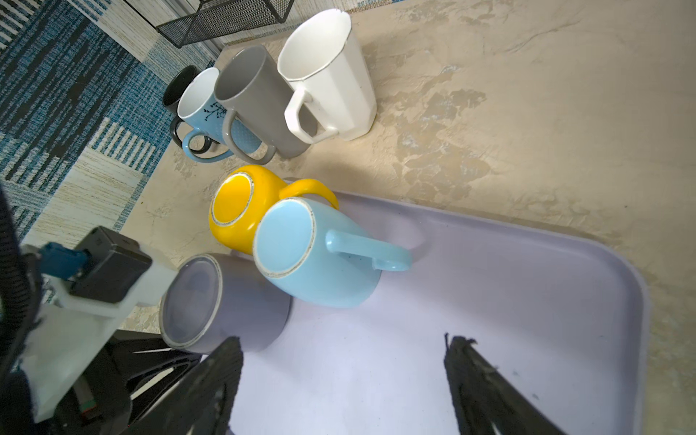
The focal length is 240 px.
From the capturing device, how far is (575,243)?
0.596ft

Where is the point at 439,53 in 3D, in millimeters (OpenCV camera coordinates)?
(122, -192, 313)

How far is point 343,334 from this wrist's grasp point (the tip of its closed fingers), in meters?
0.155

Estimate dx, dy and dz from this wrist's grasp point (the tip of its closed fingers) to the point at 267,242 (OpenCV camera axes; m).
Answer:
(-0.056, -0.031, 0.088)

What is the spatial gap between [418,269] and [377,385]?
0.327ft

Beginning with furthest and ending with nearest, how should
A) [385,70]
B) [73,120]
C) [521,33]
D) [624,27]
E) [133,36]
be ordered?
[133,36] > [73,120] > [385,70] > [521,33] > [624,27]

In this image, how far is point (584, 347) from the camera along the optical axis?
0.539 feet

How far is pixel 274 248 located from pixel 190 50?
28.15 inches

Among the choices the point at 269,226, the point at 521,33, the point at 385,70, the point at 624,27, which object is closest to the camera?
the point at 269,226

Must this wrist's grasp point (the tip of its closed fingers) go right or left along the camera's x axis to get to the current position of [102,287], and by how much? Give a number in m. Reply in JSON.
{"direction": "left", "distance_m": 0.136}

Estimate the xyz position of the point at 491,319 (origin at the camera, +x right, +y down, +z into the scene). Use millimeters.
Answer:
(115, 77, 192)

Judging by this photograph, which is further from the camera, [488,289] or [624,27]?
[624,27]

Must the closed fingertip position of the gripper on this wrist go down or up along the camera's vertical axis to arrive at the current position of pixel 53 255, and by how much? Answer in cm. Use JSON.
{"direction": "up", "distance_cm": 3.0}

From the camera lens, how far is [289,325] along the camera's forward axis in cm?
26.6

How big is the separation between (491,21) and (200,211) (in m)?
0.489

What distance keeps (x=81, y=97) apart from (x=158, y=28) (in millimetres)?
204

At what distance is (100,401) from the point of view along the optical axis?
14.9 cm

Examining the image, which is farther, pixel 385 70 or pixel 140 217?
pixel 140 217

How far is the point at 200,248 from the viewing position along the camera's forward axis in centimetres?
38.4

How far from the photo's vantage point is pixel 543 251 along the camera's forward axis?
193 millimetres

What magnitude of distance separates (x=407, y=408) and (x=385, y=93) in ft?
1.068

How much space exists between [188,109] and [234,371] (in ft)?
1.266

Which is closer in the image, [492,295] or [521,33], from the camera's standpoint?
[492,295]

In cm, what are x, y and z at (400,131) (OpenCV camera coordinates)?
(6.8, -9.4, 29.6)

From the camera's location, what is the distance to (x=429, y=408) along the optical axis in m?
0.189

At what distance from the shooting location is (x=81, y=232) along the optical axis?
52.5 centimetres

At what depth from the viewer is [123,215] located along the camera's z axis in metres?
0.579
